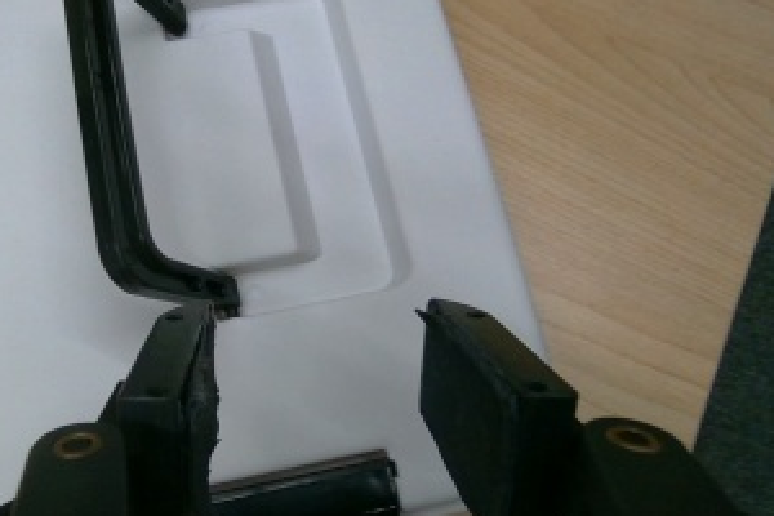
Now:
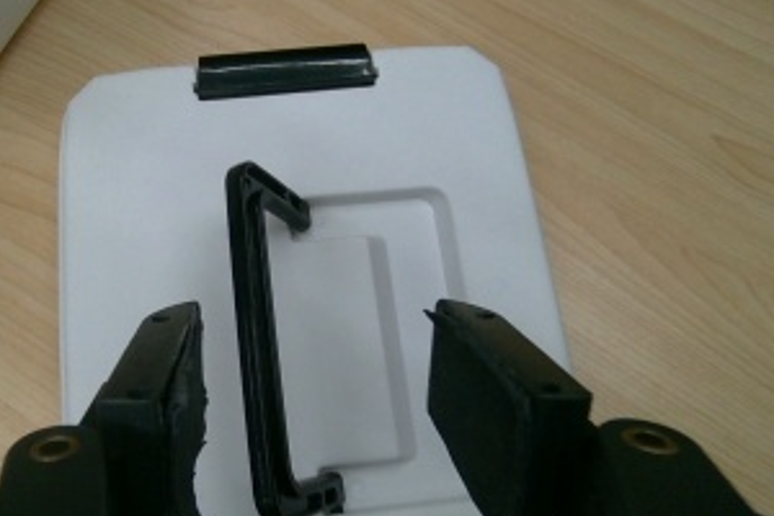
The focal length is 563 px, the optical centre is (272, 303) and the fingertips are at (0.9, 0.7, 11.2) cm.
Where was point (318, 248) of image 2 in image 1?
[197, 46]
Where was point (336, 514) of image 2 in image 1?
[232, 317]
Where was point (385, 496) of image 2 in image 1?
[289, 299]
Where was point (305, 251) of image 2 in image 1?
[182, 51]
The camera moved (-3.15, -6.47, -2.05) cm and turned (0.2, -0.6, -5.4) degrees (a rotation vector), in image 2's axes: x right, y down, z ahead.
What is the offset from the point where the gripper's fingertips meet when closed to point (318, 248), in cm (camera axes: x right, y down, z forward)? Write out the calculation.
Same point in image 1: (197, 46)
Lens distortion: small
Corrected for the turn = (197, 46) rotated by (-0.2, 0.6, 5.4) degrees = (227, 43)
Parallax in y = 43 - 248 = -205 px
Pixels from centre = 43 - 303 = -260 px
Depth = (focal length * move down - pixels from centre * move ahead) / parallax = (563 * (-6.47) - (-260) * (-2.05)) / (-205) = (-3642.61 - 533) / (-205) = -4175.61 / (-205) = 20.4 cm
Right of the camera = (x - centre x) * depth / focal length = (318 - 272) * 20.4 / 563 = 1.7 cm
Down from the camera = (y - centre y) * depth / focal length = (248 - 303) * 20.4 / 563 = -2.0 cm
Offset = (right, down, depth) - fingertips = (1.7, -2.0, 20.4) - (0.9, 0.7, 11.2) = (0.8, -2.7, 9.2) cm
Would the fingertips close on that exact spot? no
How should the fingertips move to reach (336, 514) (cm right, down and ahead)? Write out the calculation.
Same point in image 1: (232, 317)
Lens distortion: small
Corrected for the turn = (232, 317) rotated by (-0.2, 0.6, 5.4) degrees = (237, 315)
Parallax in y = 315 - 514 = -199 px
Pixels from centre = 315 - 303 = 12 px
Depth = (focal length * move down - pixels from centre * move ahead) / parallax = (563 * (-6.47) - 12 * (-2.05)) / (-199) = (-3642.61 - (-24.6)) / (-199) = -3618.01 / (-199) = 18.2 cm
Right of the camera = (x - centre x) * depth / focal length = (336 - 272) * 18.2 / 563 = 2.1 cm
Down from the camera = (y - centre y) * depth / focal length = (514 - 303) * 18.2 / 563 = 6.8 cm
Offset = (right, down, depth) - fingertips = (2.1, 6.8, 18.2) - (0.9, 0.7, 11.2) = (1.2, 6.1, 7.0) cm
Would the fingertips close on that exact spot? no
